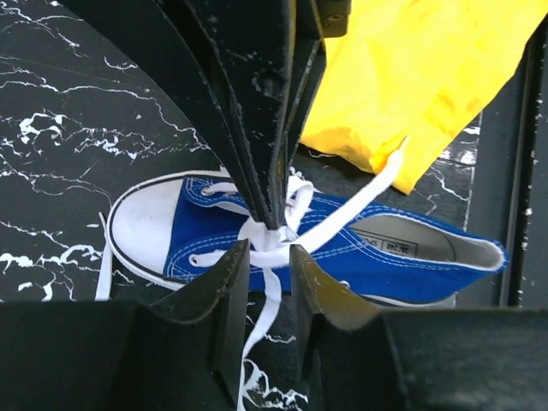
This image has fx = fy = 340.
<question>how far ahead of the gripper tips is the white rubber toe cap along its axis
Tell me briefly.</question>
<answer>Close to 2.3 in.</answer>
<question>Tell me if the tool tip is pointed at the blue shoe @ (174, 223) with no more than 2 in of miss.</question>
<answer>nope</answer>
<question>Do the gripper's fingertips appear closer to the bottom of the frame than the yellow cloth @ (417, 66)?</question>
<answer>Yep.</answer>
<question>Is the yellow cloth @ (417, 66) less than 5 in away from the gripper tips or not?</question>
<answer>nope</answer>
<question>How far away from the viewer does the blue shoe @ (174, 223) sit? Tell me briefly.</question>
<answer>I'd estimate 8.9 in.</answer>
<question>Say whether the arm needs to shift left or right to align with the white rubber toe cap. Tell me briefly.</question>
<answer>Left!</answer>
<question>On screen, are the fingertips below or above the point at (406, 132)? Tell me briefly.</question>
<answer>The fingertips appear below the point at (406, 132) in the photo.</answer>
